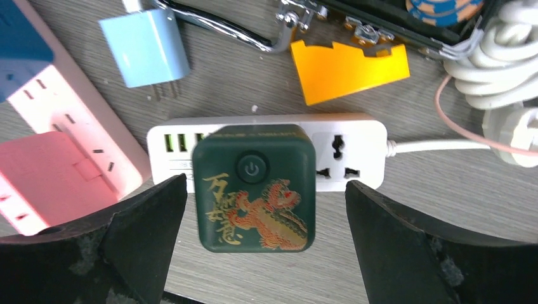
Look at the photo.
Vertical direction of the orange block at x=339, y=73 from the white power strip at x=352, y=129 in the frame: up
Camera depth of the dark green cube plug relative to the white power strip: closer.
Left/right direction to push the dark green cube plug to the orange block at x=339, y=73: right.
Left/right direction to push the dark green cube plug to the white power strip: right.
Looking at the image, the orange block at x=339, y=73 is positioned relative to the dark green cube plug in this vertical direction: up.
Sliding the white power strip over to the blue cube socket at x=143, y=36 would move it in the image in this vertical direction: up.
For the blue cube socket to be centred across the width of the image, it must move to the right.
